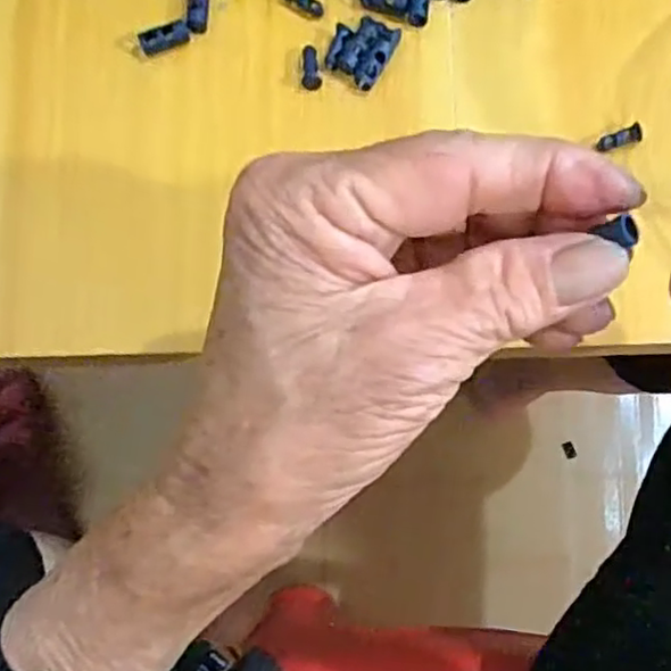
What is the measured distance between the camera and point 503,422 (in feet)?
2.434

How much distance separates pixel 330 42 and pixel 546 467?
1.775 ft

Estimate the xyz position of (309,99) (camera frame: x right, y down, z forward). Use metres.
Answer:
(-0.007, -0.087, 0.300)

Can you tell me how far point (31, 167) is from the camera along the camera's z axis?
302 mm

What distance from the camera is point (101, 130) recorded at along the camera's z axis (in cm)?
30.4

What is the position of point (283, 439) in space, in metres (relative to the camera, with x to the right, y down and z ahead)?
(-0.011, 0.024, 0.164)

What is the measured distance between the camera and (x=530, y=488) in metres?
0.729

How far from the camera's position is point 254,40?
0.308 meters

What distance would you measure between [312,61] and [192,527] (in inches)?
7.66

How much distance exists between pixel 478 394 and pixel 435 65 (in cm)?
48.7

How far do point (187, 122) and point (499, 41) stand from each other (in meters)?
0.124

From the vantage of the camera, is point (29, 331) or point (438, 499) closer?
point (29, 331)

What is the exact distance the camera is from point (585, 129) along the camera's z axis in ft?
0.937

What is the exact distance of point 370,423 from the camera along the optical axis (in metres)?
0.162

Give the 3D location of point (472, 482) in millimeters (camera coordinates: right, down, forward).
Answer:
(143, 154, 736)

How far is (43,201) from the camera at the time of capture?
299mm

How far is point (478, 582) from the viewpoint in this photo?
0.713 meters

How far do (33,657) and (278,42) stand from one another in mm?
232

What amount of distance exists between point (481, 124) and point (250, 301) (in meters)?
0.163
